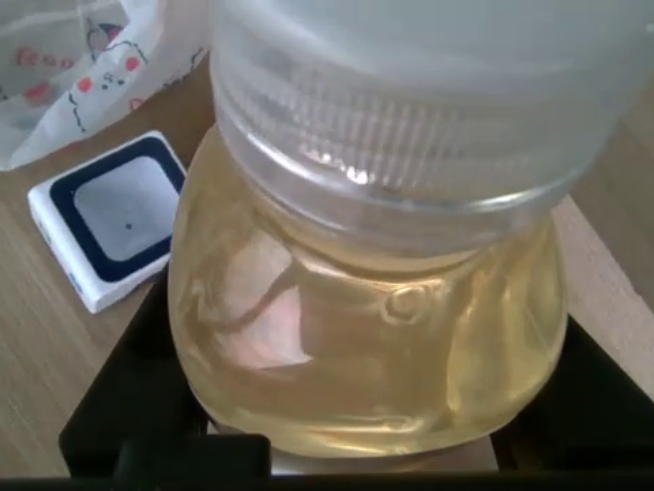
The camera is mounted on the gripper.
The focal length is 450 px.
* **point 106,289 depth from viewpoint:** 0.304 m
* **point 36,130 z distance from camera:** 0.302 m
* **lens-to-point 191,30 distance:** 0.386 m
